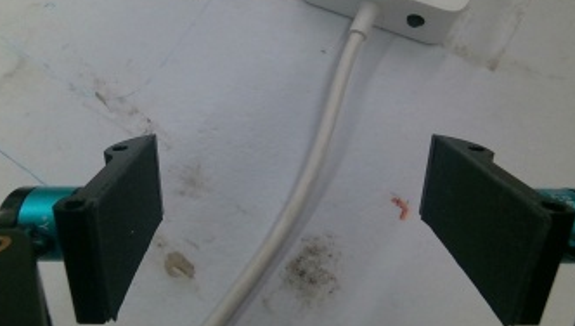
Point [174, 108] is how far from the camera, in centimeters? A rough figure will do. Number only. 20
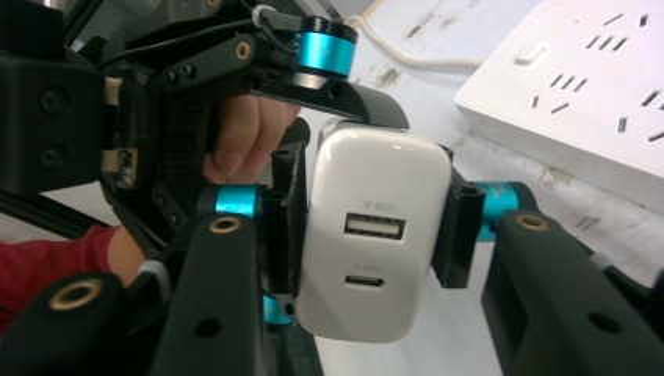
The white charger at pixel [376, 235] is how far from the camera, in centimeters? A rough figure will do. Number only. 9
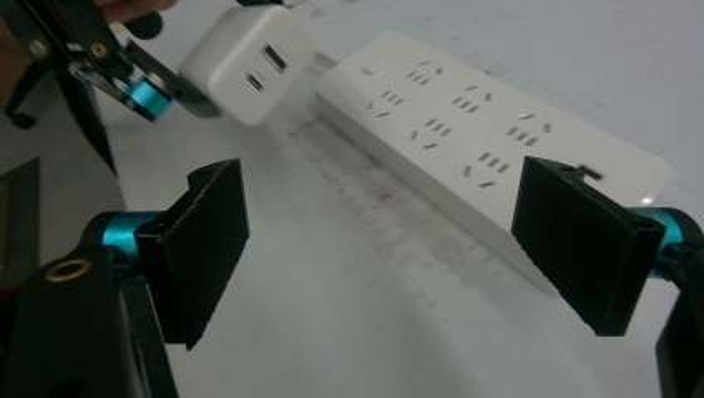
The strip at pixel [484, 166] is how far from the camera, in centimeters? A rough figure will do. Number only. 20
